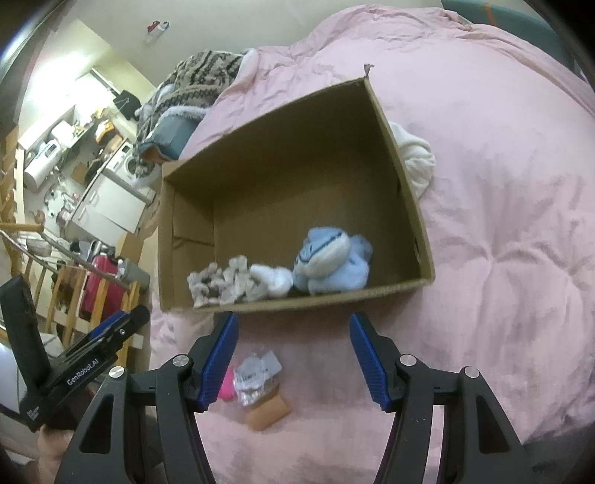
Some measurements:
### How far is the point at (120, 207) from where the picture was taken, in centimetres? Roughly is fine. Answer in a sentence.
The range from the camera to the point at (120, 207) is 205 centimetres.

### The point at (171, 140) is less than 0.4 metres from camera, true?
no

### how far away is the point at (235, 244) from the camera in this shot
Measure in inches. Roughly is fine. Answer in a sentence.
Relative to the camera, the point at (235, 244) sits at a depth of 13 inches.

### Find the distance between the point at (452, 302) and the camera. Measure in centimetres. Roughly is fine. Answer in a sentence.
The point at (452, 302) sits 17 centimetres from the camera.

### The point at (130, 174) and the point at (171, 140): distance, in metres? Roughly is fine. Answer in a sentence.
The point at (130, 174) and the point at (171, 140) sit about 2.44 metres from each other.

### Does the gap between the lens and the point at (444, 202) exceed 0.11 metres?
yes

